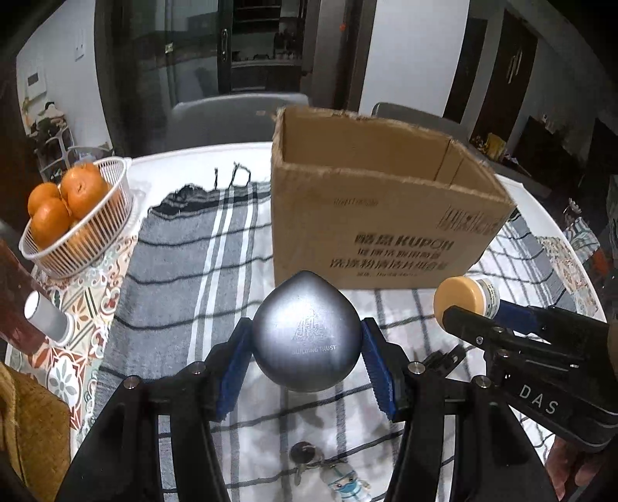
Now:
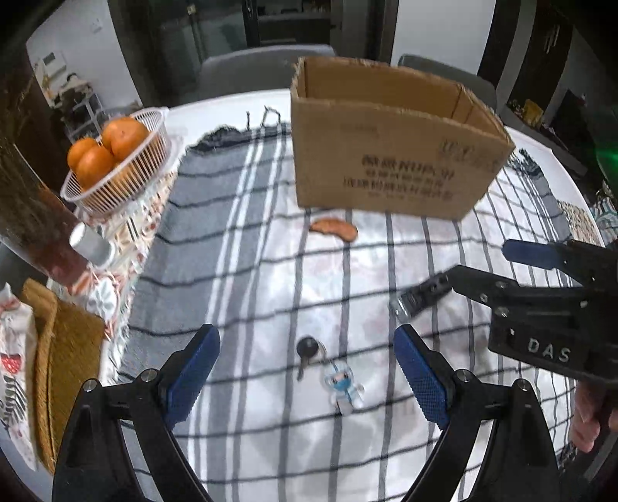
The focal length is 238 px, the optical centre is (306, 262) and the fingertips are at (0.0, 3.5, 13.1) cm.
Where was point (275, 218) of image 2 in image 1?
[251, 305]
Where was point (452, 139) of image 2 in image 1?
[458, 208]
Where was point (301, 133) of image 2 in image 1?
[284, 205]
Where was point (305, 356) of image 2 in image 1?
[301, 462]
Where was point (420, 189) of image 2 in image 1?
[415, 263]
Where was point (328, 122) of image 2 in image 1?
[318, 193]
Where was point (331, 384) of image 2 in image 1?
[335, 488]
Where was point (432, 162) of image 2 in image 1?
[432, 234]
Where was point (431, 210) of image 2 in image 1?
[423, 282]
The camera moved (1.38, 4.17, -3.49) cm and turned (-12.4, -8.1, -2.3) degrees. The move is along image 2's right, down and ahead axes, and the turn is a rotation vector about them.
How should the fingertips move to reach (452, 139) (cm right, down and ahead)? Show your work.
Match in image 1: (458, 208)
Lens distortion: too large to triangulate
Estimated depth ≈ 16.6 cm
Right of the camera ≈ 13.4 cm
Down from the camera ≈ -11.3 cm
From the fingertips = (right, down, depth) - fingertips = (13.4, -11.3, 16.6) - (0.0, 3.5, 13.1) = (13.4, -14.8, 3.5) cm
Between the fingers? no
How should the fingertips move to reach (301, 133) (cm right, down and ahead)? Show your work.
Match in image 1: (284, 205)
Lens distortion: significant, but it mostly cancels in the depth
Corrected for the turn = (284, 205) rotated by (12.4, 8.1, 2.3) degrees = (321, 147)
Shift in x = 321 - 301 = 20 px
Pixels from centre = 321 - 306 = 15 px
Depth = (focal length * move right - pixels from centre * move ahead) / shift = (238 * 1.38 - 15 * (-3.49)) / 20 = (328.44 - (-52.35)) / 20 = 380.79 / 20 = 19.0 cm
Right of the camera ≈ -0.4 cm
Down from the camera ≈ -11.5 cm
From the fingertips = (right, down, depth) - fingertips = (-0.4, -11.5, 19.0) - (0.0, 3.5, 13.1) = (-0.4, -15.0, 5.9) cm
Between the fingers? no
